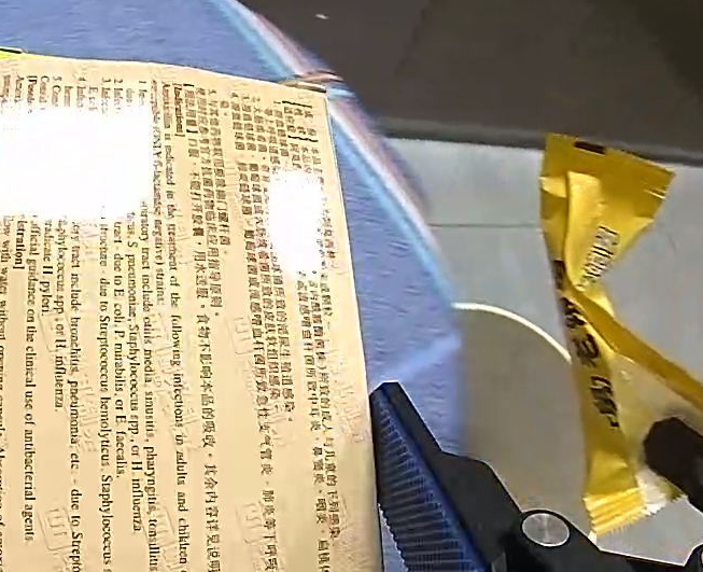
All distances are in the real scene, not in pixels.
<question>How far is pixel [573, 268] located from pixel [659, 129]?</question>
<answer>Best guess: 1502 millimetres.</answer>
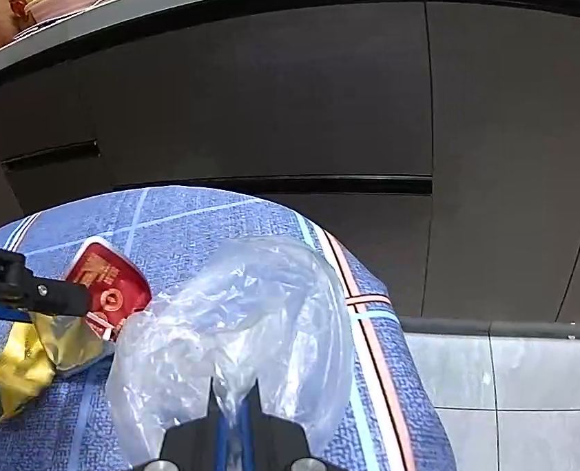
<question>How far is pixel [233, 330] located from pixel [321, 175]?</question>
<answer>Best guess: 669 millimetres.</answer>
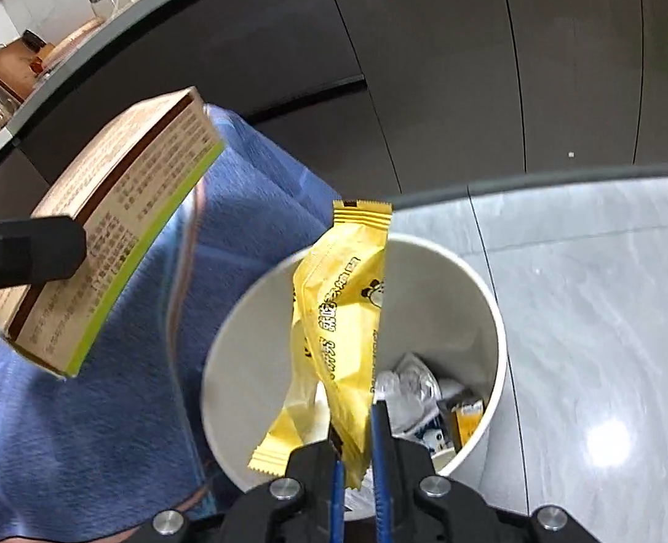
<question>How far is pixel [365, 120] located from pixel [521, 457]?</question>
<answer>Best guess: 773 millimetres.</answer>
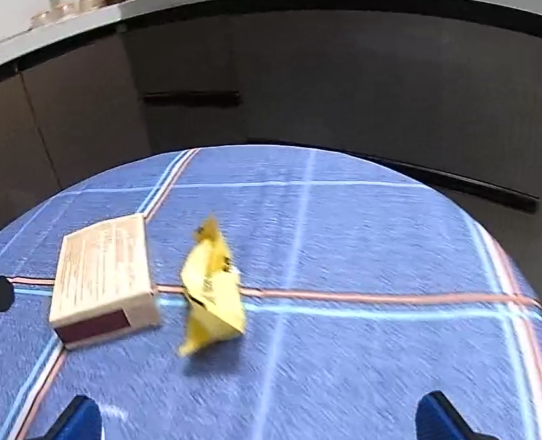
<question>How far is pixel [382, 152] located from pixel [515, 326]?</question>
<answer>Best guess: 612 millimetres.</answer>
